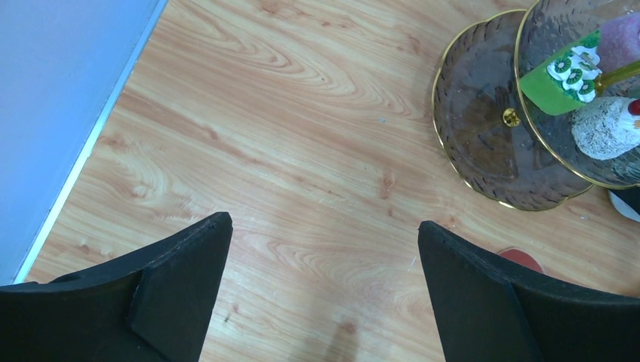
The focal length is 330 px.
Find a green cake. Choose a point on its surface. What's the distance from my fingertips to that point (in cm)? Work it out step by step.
Where the fingertips would meet: at (324, 225), depth ≈ 14.9 cm
Green cake: at (558, 84), depth ≈ 25.9 cm
Ahead = object depth - fingertip depth = 25.9 - 14.9 = 11.0 cm
Right of the fingertips ≈ 18.8 cm
Down from the fingertips ≈ -9.9 cm
Straight-line distance = sqrt(ahead^2 + right^2 + down^2) = sqrt(11.0^2 + 18.8^2 + (-9.9)^2) = 23.9 cm
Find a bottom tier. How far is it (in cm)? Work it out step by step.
Pixel: (503, 162)
Edges: (464, 31), (534, 209)
Size in pixels = sqrt((534 - 464)^2 + (209 - 31)^2) = 191 px
Physical size ≈ 22.5 cm
Distance = focal length * physical size / size in pixels = 330 * 22.5 / 191 = 38.9 cm
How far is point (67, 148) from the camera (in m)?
0.36
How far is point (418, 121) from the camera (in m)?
0.40
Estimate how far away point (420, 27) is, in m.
0.41
